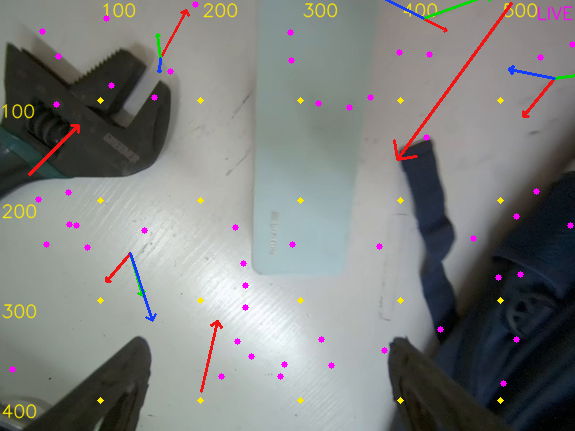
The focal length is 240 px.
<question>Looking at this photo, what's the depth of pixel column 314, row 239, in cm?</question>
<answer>16.3 cm</answer>
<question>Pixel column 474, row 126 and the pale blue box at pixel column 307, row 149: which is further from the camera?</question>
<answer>pixel column 474, row 126</answer>
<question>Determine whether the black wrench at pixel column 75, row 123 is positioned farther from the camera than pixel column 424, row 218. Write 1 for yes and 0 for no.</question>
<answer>0</answer>
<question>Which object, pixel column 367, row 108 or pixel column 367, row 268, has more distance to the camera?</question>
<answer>pixel column 367, row 268</answer>
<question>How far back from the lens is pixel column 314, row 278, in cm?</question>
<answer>19.4 cm</answer>
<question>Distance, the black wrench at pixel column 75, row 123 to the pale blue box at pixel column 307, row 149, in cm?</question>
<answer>13.7 cm</answer>
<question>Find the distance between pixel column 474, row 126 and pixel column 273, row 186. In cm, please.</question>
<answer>15.3 cm</answer>
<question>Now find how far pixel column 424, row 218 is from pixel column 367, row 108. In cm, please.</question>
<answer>9.0 cm</answer>
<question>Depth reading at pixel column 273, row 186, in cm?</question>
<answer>15.4 cm</answer>
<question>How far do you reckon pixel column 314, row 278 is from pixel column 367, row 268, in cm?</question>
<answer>4.4 cm</answer>
